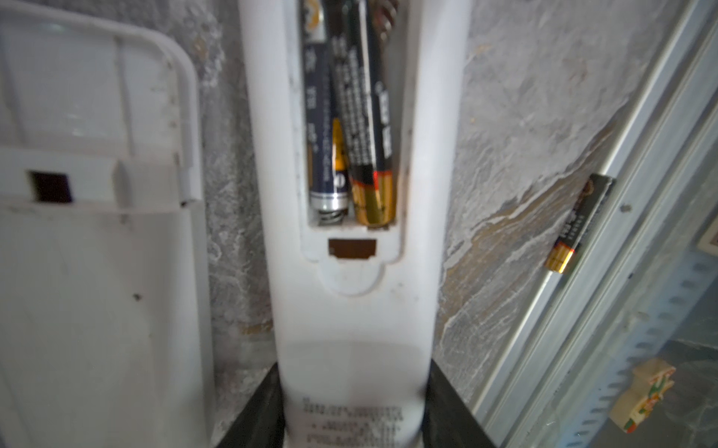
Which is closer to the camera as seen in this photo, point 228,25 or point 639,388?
point 228,25

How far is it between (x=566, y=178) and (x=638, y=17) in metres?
0.054

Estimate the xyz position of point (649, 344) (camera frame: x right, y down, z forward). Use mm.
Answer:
(192, 74, 170)

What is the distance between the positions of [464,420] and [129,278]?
0.091 m

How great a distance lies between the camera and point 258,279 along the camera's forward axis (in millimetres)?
88

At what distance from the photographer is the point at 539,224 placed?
0.374ft

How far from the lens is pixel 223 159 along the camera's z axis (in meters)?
0.074

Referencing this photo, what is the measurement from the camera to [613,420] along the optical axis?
186 mm

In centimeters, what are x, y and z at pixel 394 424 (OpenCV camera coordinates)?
(1.1, 5.8, 7.6)

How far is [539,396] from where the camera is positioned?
0.527ft

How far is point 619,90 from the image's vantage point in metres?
0.102

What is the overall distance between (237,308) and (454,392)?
0.076 m

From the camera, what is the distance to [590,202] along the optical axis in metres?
0.113

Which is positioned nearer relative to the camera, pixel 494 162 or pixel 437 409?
pixel 437 409

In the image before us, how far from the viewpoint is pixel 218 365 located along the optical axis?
0.310 feet

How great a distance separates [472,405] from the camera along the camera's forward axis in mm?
147

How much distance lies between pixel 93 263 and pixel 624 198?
20.0 cm

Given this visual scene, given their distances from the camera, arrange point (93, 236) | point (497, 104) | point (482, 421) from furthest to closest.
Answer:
1. point (482, 421)
2. point (497, 104)
3. point (93, 236)

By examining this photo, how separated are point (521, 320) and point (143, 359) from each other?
159 mm

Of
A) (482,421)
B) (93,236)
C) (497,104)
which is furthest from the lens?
(482,421)

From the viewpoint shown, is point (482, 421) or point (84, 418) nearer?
point (84, 418)

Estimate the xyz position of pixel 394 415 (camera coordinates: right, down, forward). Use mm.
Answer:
(11, 55, 76)

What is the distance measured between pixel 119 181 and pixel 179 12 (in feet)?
0.134
